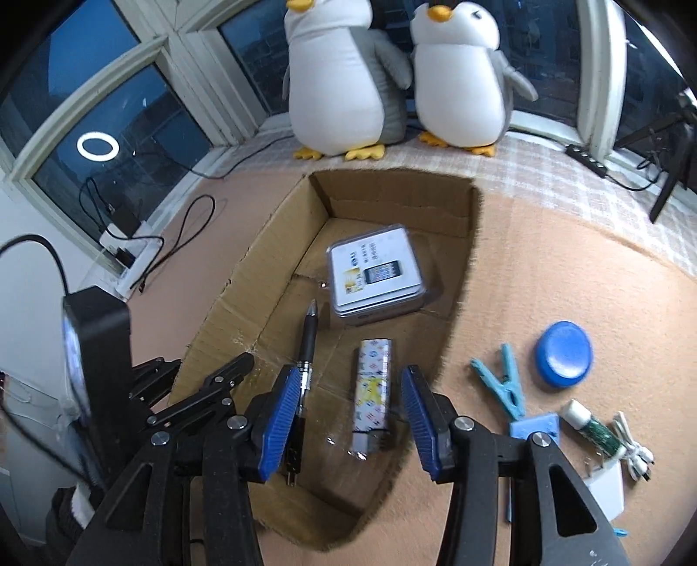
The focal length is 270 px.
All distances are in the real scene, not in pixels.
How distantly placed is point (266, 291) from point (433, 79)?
0.995 ft

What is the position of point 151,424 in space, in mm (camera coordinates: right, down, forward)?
(-121, 75, 118)

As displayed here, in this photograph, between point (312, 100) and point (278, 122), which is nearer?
point (312, 100)

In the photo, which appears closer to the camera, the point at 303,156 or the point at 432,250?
the point at 432,250

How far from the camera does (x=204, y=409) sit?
0.15 meters

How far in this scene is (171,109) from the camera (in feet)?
1.28

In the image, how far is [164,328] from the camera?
0.988 feet

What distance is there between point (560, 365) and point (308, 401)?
19.0 centimetres

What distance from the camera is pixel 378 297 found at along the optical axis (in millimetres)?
190

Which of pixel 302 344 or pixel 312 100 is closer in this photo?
pixel 302 344

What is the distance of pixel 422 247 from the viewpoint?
0.751 feet

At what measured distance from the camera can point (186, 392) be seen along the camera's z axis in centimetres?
18.1

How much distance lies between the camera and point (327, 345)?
0.22 m

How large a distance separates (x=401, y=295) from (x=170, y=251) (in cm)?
40.5

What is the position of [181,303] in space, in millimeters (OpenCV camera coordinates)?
(-225, 2, 311)

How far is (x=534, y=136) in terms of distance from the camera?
0.882 feet

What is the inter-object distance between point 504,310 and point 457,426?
0.490 feet

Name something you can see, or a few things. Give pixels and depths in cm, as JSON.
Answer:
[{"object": "black pen", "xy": [306, 344], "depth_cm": 20.5}, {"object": "patterned white lighter", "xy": [373, 383], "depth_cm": 17.5}]
